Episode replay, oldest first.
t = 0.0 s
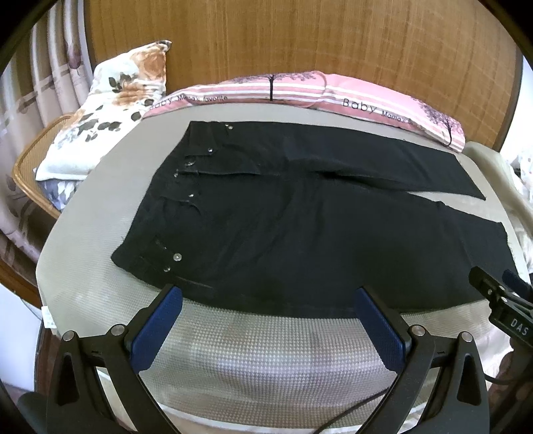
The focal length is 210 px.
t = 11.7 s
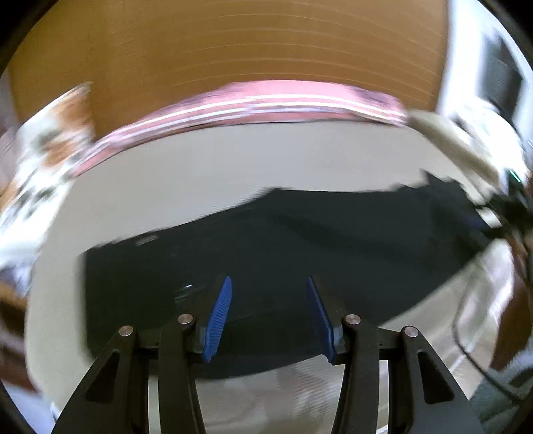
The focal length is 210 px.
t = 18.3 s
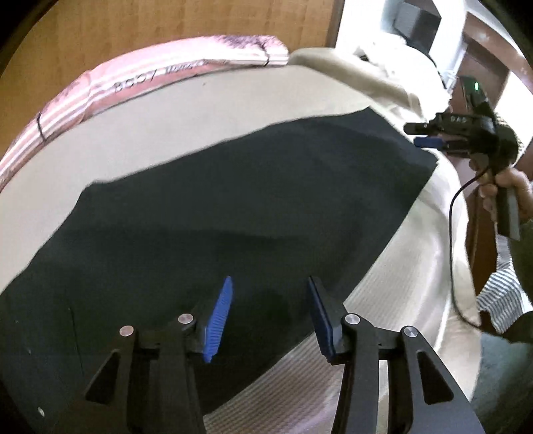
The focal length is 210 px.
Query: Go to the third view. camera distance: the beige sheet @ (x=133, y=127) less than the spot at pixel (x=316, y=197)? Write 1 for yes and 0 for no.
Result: 0
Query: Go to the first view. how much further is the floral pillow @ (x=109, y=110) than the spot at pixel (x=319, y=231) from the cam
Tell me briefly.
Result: Just about 0.248 metres.
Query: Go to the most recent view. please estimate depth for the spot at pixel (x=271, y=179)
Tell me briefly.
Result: It's 0.194 metres away.
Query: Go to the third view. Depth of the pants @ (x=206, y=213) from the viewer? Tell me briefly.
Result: It's 0.161 metres away.
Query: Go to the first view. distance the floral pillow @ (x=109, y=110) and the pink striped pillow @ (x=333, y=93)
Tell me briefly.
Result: 0.737 metres or so.
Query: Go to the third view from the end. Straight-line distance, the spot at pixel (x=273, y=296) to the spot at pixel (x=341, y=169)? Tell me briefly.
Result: Just about 0.211 metres.
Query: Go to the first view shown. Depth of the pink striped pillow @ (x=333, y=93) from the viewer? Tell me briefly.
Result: I'd say 0.438 metres.
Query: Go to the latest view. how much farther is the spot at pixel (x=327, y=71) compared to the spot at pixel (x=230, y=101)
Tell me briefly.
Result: Around 0.242 metres, I think.
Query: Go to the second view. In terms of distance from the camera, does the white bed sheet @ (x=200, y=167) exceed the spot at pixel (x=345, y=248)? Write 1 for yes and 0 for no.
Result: 1
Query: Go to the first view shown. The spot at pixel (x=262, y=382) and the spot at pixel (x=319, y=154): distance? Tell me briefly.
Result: 0.316 metres
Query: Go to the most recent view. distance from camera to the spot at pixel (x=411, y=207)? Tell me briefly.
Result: About 0.209 metres.
